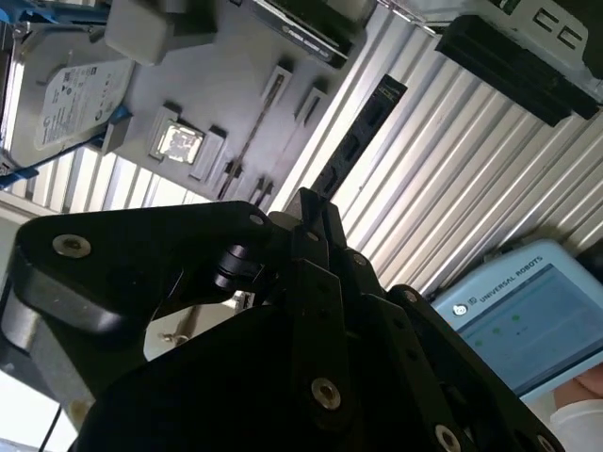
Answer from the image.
> What length does the ram seen at (363, 132) have in cm? Number only.
5.1
> Report the point-to-point distance between the pale blue pendant seen at (528, 312) and the ram seen at (363, 132). (Unit: cm) Number only.
40.3
